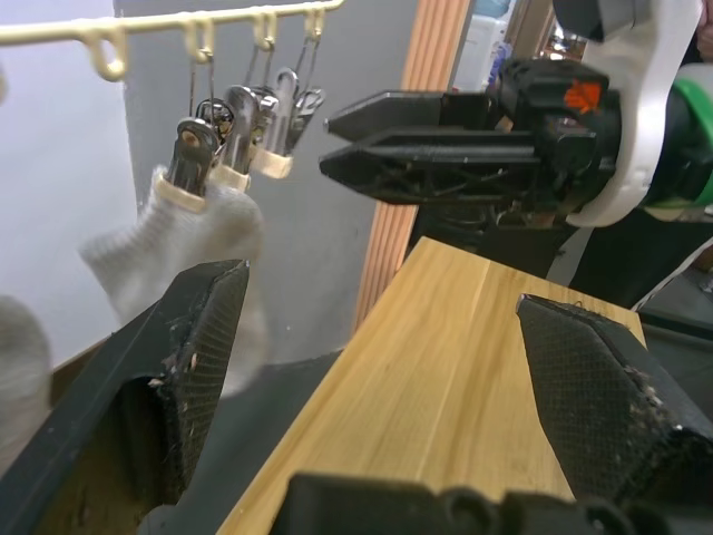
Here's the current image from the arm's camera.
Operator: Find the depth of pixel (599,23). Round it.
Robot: 14 cm.
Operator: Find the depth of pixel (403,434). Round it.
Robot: 35 cm.
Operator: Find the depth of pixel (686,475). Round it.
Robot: 6 cm.
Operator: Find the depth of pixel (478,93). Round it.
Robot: 18 cm.
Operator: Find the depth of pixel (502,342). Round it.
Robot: 44 cm.
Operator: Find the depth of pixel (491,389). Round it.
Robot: 39 cm.
